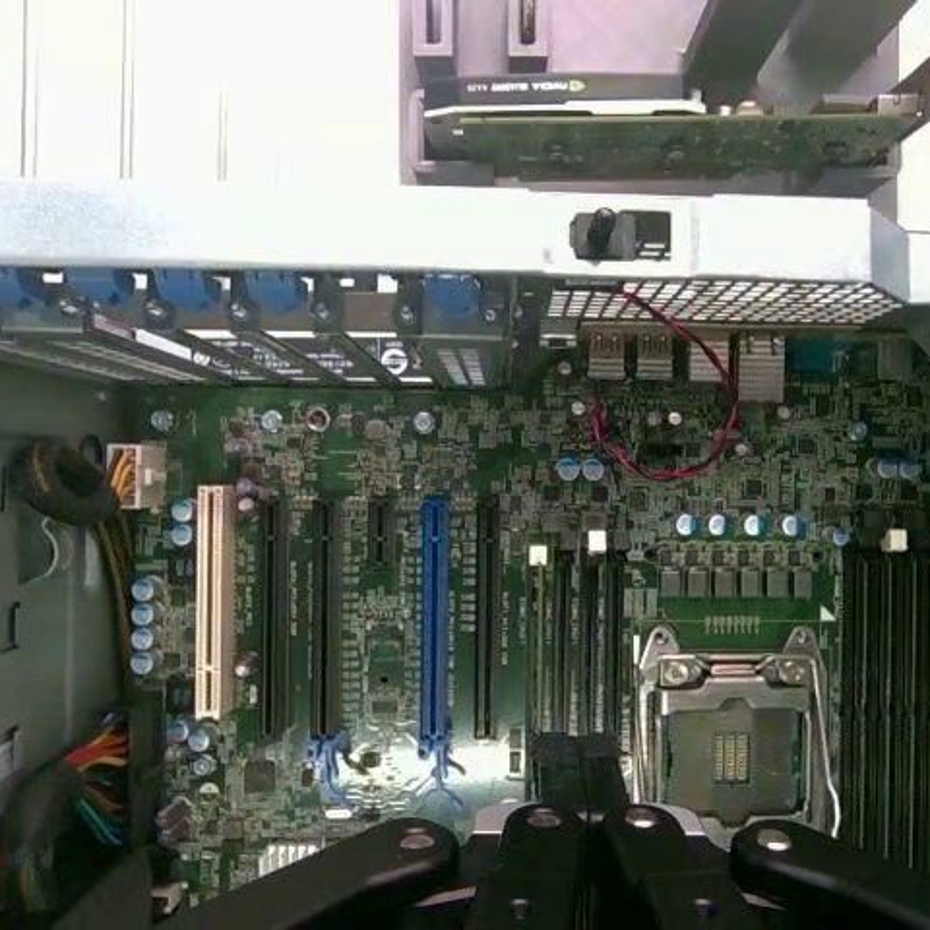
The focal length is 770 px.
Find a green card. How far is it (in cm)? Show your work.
Position in the image: (669, 134)
Endpoints: (427, 150), (905, 135)
Size in the image = √((905 - 427)² + (150 - 135)²) = 478 px
True size ≈ 16.1 cm
Distance from the camera = focal length · true size / size in the image = 770 · 16.1 / 478 = 25.9 cm
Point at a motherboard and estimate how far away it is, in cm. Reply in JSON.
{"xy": [696, 483], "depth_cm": 30.3}
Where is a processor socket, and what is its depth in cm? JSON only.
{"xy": [733, 729], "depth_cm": 29.9}
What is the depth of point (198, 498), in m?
0.280
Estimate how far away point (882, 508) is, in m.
0.305
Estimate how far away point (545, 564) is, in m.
0.277
